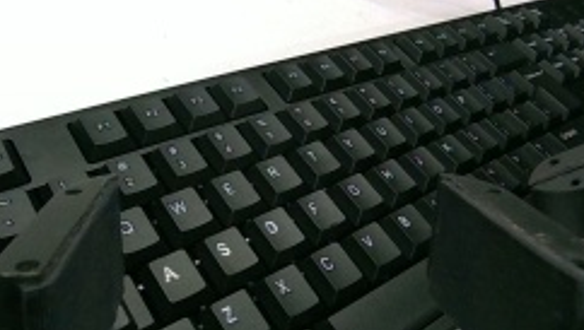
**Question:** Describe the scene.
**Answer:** A black computer keyboard lies at an angle on a pale, almost white surface. Two dark gripper fingers reach in from the lower left and lower right, over the keys. The keys carry light-coloured letters and symbols.

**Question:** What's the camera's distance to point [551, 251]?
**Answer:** 7.6 centimeters

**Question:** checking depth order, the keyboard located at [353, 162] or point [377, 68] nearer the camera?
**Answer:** the keyboard located at [353, 162]

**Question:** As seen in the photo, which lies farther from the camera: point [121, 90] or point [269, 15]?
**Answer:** point [269, 15]

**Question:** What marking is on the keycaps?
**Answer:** Light letters and symbols

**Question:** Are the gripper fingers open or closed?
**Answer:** The gripper fingers are open, with a wide gap between them.

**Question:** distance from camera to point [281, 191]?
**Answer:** 17.6 centimeters

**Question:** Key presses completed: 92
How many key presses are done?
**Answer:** 92 key presses have been completed.

